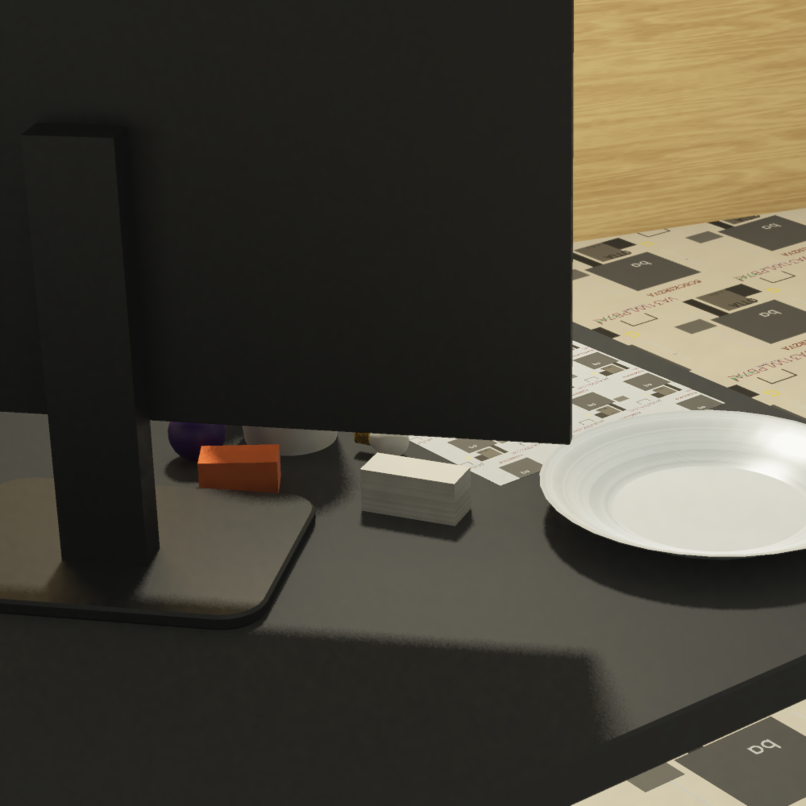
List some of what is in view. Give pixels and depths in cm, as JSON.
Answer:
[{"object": "block", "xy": [240, 467], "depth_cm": 146.6}]

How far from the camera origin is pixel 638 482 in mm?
1466

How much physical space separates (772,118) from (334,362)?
309.3 cm

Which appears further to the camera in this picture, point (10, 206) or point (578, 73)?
point (578, 73)

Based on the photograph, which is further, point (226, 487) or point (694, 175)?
point (694, 175)

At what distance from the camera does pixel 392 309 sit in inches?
50.76

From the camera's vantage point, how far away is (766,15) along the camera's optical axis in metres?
4.181

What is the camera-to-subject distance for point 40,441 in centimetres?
156.3

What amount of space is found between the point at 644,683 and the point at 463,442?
342 millimetres

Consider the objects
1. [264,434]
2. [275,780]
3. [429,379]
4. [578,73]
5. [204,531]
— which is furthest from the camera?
[578,73]

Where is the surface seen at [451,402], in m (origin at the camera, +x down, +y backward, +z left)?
(0.000, -1.305, -0.028)

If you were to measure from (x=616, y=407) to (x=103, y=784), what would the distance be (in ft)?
1.857

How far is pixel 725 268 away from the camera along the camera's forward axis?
159.73 inches

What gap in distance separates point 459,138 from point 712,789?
4.638 ft

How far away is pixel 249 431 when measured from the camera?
1535 mm

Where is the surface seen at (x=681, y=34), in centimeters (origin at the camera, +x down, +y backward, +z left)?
(-68.2, -413.3, -51.5)

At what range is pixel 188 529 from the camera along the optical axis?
1.406 m

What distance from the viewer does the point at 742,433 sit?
4.930 ft
